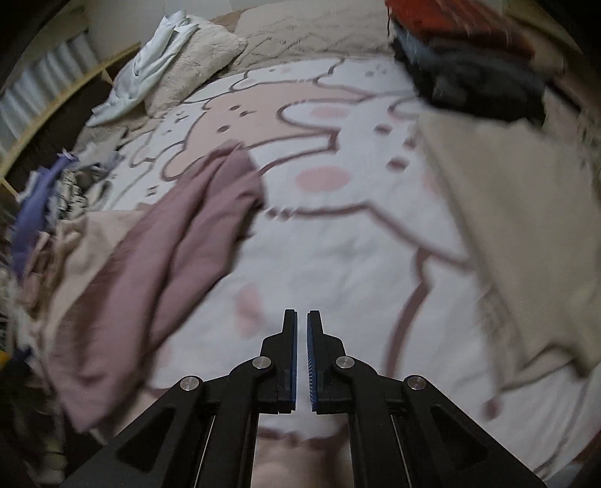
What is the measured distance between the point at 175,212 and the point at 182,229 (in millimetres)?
31

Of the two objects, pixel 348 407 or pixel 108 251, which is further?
pixel 108 251

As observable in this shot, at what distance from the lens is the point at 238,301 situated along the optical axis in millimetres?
192

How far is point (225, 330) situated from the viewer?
18.0cm

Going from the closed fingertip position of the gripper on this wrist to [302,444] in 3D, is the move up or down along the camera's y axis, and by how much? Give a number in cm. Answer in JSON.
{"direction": "down", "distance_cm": 9.8}

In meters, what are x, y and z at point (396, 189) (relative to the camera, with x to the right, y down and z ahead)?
(0.098, -0.072, 0.223)

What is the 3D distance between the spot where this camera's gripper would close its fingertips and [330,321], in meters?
0.05

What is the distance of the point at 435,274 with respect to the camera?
17.3cm

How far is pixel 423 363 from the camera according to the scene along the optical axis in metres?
0.14

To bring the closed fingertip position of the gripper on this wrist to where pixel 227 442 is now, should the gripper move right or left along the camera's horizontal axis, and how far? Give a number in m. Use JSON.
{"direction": "left", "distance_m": 0.020}

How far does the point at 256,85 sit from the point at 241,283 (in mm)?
499

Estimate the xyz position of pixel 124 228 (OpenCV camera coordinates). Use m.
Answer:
(-0.250, -0.040, 0.250)

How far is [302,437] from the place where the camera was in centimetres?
12.8

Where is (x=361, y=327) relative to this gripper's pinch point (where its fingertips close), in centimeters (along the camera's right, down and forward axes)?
(4.2, 1.7, 3.5)

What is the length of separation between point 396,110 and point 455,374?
37.4 cm

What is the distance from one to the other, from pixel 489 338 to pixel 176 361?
268mm

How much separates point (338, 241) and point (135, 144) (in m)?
0.62

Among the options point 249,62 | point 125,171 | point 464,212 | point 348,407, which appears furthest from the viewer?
point 249,62

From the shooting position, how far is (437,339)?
147 mm

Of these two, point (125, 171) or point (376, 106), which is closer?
point (376, 106)

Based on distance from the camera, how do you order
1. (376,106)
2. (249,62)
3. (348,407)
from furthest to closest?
1. (249,62)
2. (376,106)
3. (348,407)

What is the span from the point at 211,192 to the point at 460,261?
0.891ft

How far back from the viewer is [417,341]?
15.0cm

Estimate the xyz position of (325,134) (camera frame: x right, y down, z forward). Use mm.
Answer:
(31, -172, 292)

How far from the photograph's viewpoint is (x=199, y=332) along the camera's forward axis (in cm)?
18.3

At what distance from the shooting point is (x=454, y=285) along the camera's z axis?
6.48 inches

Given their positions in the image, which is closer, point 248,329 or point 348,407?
point 348,407
